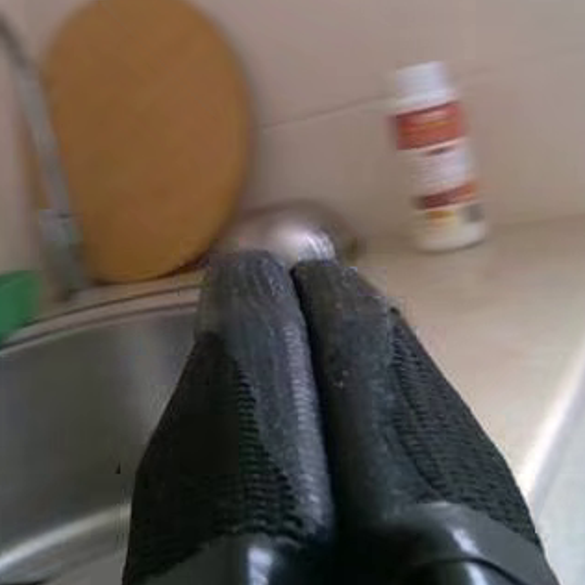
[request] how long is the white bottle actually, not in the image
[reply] It's about 13.3 centimeters long.
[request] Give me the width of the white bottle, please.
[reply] Roughly 4.7 centimeters.
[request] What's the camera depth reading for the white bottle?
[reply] Around 53.3 centimeters.
